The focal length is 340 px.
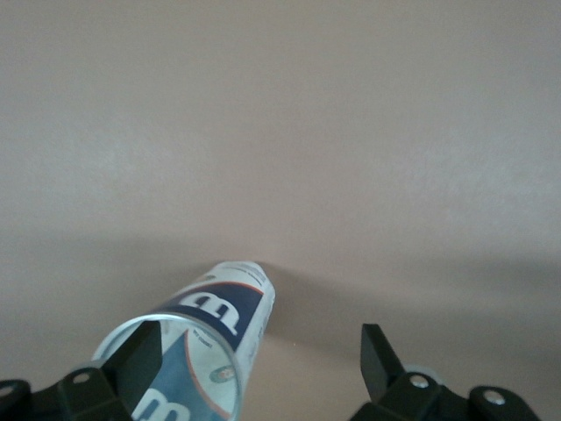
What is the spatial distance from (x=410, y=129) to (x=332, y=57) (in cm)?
11.2

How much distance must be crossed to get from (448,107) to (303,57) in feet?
0.53

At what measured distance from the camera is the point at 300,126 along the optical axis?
0.36m

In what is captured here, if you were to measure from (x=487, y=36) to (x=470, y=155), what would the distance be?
0.12m

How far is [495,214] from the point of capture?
34.9 cm

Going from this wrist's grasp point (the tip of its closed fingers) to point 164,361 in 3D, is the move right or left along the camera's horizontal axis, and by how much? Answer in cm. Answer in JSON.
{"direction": "left", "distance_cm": 5.3}

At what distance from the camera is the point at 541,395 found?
0.35 m

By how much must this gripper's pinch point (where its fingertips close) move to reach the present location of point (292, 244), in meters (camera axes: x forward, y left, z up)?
(0.200, -0.020, 0.030)

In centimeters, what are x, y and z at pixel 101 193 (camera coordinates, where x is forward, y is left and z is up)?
(37.9, 20.4, 2.3)

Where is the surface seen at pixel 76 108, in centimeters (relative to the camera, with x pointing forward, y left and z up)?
(38.0, 23.3, 12.0)

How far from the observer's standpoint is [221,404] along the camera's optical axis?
166mm

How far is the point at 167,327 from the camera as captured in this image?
192 millimetres

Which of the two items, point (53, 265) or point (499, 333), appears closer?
point (499, 333)

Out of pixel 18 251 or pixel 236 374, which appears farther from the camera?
pixel 18 251

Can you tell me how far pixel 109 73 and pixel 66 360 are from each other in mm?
330

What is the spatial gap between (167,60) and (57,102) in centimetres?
13.6

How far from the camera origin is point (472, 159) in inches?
13.79

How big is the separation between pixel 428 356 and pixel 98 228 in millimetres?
385

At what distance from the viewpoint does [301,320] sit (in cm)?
36.5

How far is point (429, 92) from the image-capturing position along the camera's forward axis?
0.35 metres

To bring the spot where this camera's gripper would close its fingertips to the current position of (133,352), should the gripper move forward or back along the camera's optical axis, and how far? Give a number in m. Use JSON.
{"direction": "back", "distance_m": 0.038}

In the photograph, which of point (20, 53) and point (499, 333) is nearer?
point (499, 333)

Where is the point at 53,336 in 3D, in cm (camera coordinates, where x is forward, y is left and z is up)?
(38.5, 26.2, -14.0)

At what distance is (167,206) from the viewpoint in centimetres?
37.4

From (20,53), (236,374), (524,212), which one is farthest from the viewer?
(20,53)

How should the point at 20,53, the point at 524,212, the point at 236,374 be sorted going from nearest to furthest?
the point at 236,374, the point at 524,212, the point at 20,53

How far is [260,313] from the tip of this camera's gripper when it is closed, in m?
0.07
